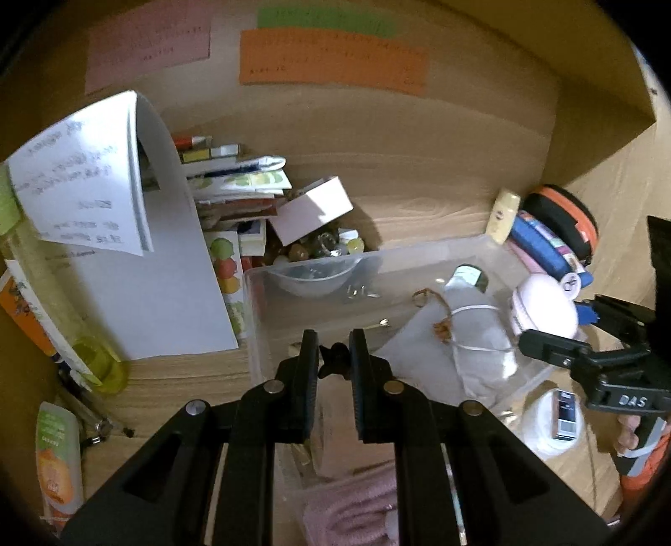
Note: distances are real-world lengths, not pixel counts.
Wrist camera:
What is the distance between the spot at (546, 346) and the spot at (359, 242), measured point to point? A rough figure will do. 0.19m
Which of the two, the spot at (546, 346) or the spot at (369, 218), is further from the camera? The spot at (369, 218)
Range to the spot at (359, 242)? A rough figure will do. 0.26m
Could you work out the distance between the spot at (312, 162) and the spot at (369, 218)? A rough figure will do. 0.11m
